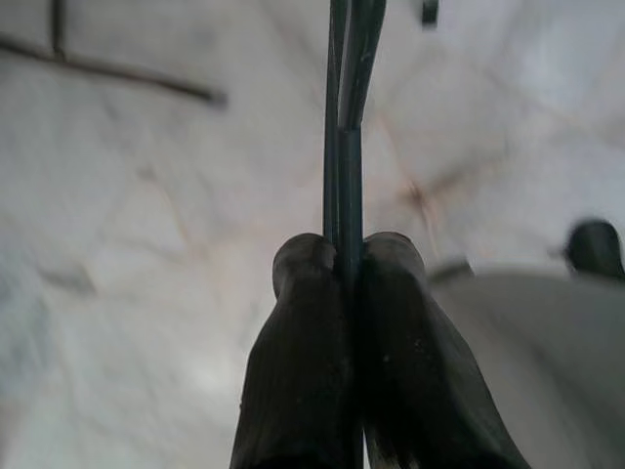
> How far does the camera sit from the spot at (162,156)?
0.674 metres
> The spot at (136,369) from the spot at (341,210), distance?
0.712 metres
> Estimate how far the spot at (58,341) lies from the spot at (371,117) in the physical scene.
0.694 metres
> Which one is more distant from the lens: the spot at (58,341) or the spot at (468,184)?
the spot at (58,341)
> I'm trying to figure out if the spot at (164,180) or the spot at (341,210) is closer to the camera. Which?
the spot at (341,210)
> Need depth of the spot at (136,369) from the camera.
0.680 metres
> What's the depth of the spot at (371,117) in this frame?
0.606 metres
